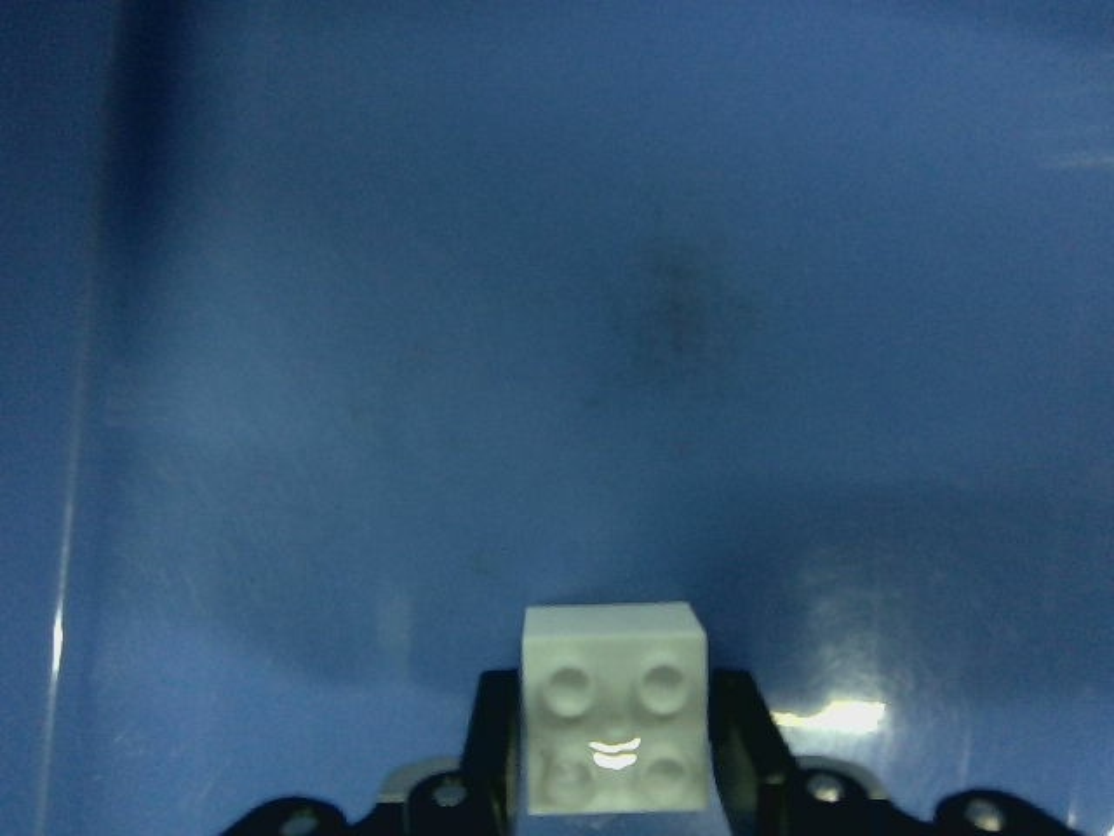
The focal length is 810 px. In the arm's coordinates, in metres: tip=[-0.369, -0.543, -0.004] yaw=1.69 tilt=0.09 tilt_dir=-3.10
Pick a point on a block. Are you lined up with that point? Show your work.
Block: pixel (613, 671)
Spot straight below the gripper: (624, 710)
Error right in the image ≈ -0.003 m
Error up in the image ≈ 0.014 m
Image right, in the arm's axes = (cos(yaw), sin(yaw)) = (cos(1.69), sin(1.69)) = (-0.119, 0.993)
Image up, in the arm's axes = (-sin(yaw), cos(yaw)) = (-0.993, -0.119)
Move = error right × image right + error up × image up = -0.003 × (-0.119, 0.993) + 0.014 × (-0.993, -0.119) = (-0.014, -0.005) m
Goal = tip + move = (-0.369, -0.543) + (-0.014, -0.005) = (-0.383, -0.548) m
Distance to move = √((-0.014)² + (-0.005)²) = 0.015 m
Lined up (within 0.02 m)? 0.015 < 0.02, so yes
